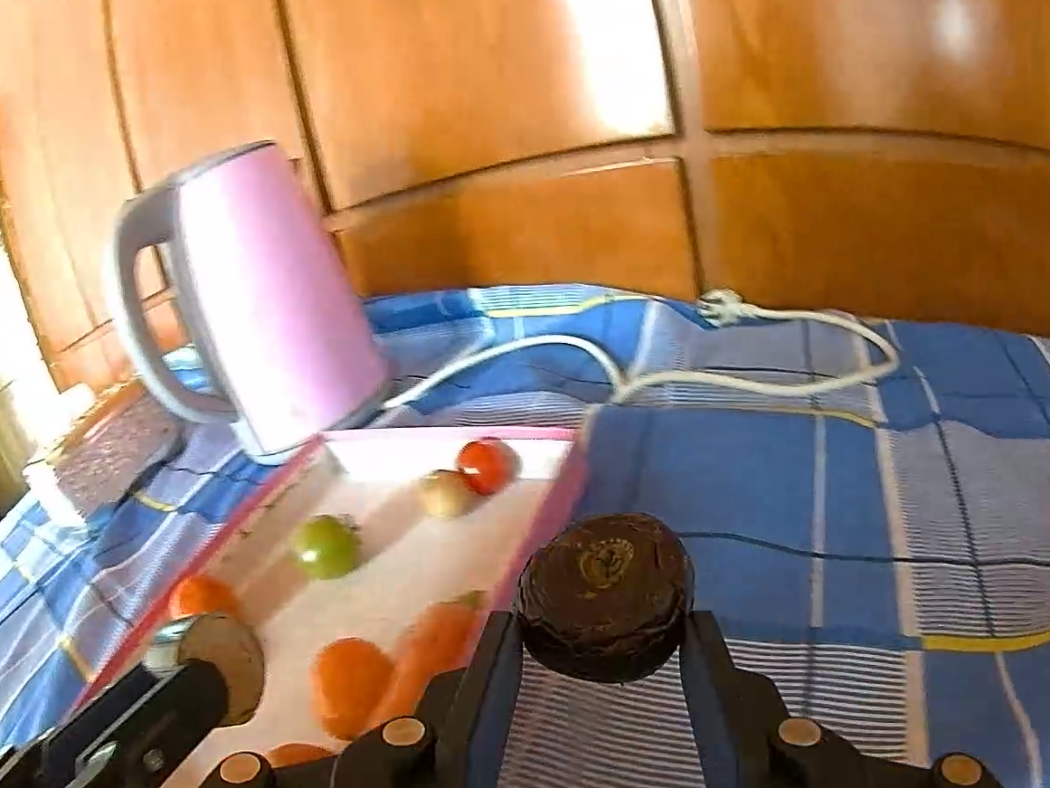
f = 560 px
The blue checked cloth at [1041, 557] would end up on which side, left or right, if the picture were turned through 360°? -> right
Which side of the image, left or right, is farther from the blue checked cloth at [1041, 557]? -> left
